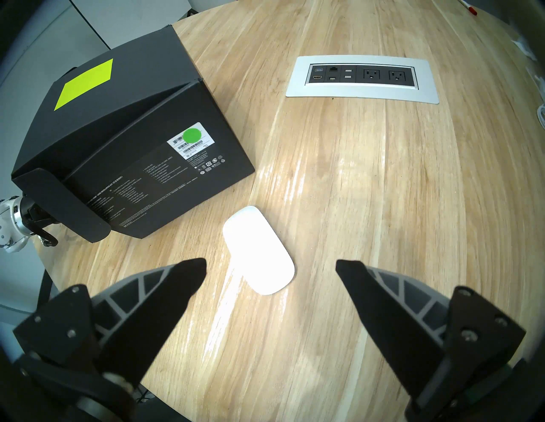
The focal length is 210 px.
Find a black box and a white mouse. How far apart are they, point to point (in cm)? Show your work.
Black box: pixel (129, 142), depth ~ 17.4 cm
White mouse: pixel (260, 255), depth ~ 24.7 cm
Offset in the image plane ~ 16.4 cm
Depth offset = 24.7 - 17.4 = 7.3 cm
Straight-line distance = sqrt(offset in the image plane**2 + depth offset**2) = sqrt(16.4**2 + 7.3**2) = 18.0 cm
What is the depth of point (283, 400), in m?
0.185
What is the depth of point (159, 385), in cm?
21.9
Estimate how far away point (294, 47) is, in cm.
40.2
